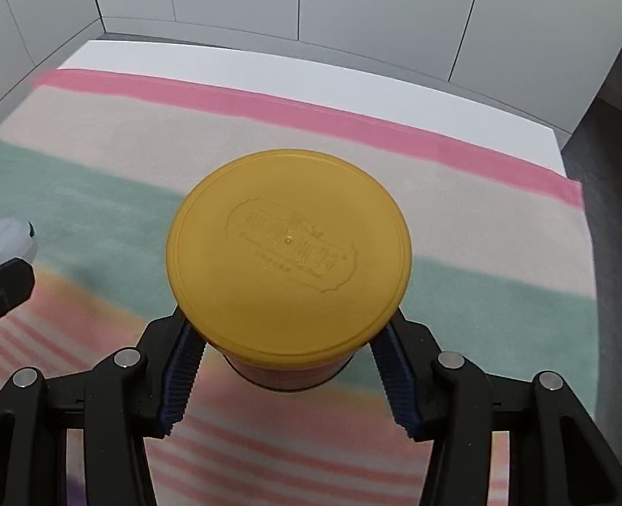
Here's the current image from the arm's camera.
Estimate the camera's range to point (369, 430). Around 16.8 cm.
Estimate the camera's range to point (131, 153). Around 24.0 cm.
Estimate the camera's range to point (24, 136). Around 24.3 cm.
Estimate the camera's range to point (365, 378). Around 18.1 cm.
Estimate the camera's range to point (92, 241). Around 20.4 cm.
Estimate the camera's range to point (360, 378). Around 18.0 cm.
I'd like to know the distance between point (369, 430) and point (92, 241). About 20.0 cm.
